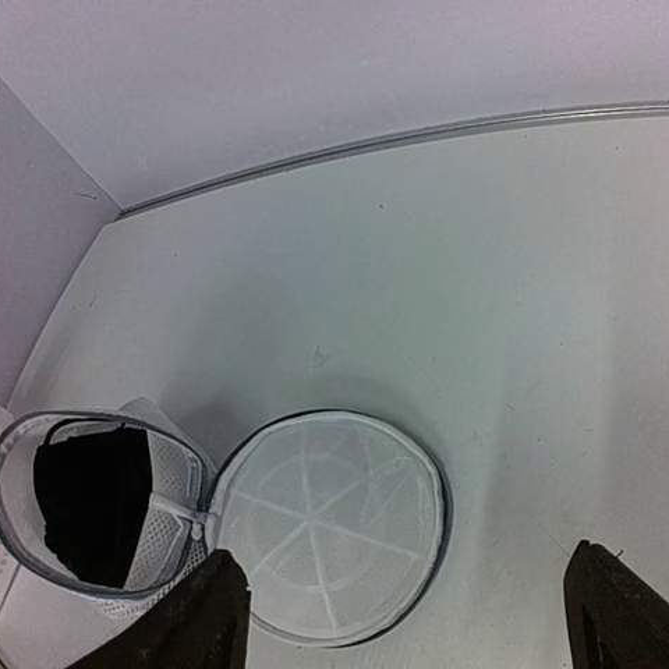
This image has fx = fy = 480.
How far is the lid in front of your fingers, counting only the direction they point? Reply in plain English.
It's 139 millimeters.
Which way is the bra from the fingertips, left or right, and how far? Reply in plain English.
Close to 213 millimeters to the left.
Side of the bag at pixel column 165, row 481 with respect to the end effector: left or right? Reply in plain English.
It's left for the bag.
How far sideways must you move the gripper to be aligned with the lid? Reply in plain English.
It comes to 44 millimeters to the left.
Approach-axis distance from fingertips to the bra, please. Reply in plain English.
Roughly 125 millimeters ahead of the tips.
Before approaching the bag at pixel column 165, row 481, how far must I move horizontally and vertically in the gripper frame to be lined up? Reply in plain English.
It's 155 millimeters to the left and 116 millimeters down in the gripper's frame.
